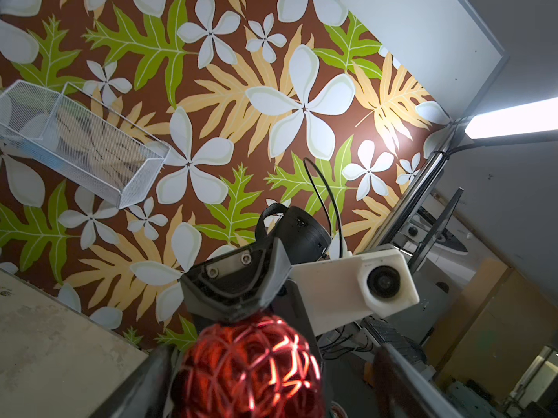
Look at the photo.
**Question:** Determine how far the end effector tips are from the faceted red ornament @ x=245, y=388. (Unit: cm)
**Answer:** 1.6

